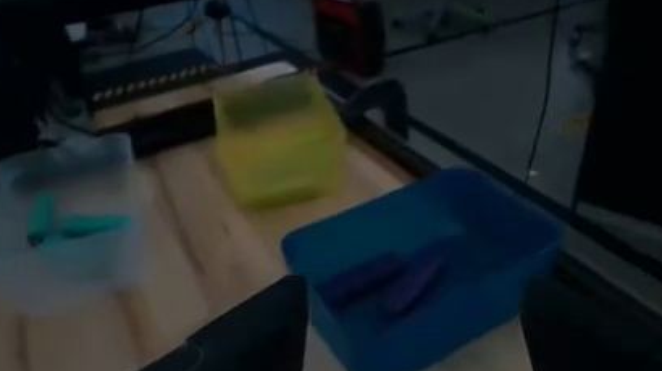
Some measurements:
The picture puts pixel x=368, y=16 at a depth of 277.3 cm.
Along the optical axis, pixel x=480, y=255 is offset behind pixel x=312, y=347 by 6.0 cm.
The depth gap between pixel x=441, y=287 and the farther pixel x=451, y=39 is 284.5 cm.
Of pixel x=399, y=360 and pixel x=133, y=210, the one farther from the camera is pixel x=133, y=210.
Between pixel x=312, y=347 and pixel x=441, y=287, the distance is 11.6 cm.
